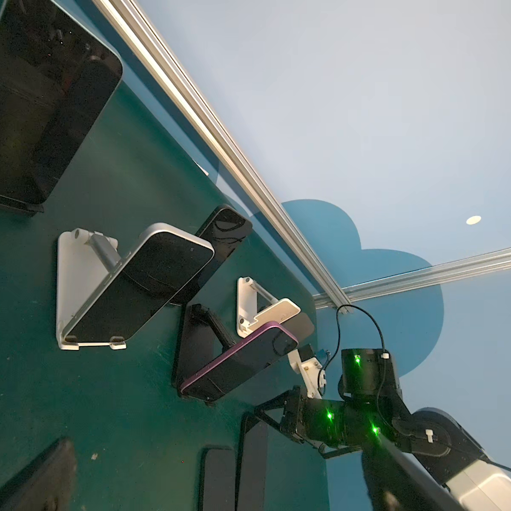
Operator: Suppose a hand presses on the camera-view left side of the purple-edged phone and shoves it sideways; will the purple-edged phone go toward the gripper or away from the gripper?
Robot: Away from the gripper.
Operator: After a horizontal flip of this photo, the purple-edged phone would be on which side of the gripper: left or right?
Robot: Left.
